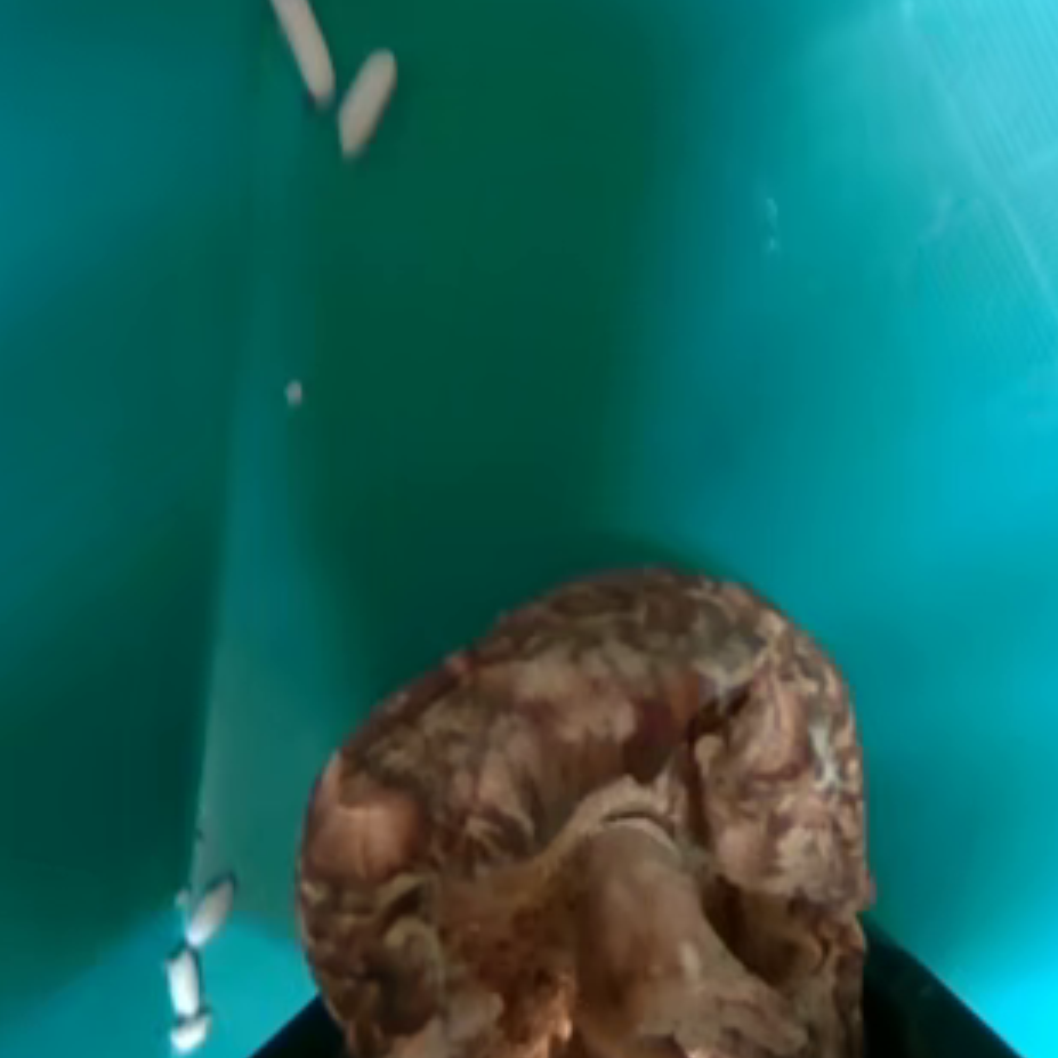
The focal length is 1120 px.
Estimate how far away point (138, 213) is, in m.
0.07
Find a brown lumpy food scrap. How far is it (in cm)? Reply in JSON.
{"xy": [587, 874], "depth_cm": 7.6}
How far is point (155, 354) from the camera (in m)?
0.08
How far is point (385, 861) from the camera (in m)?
0.07
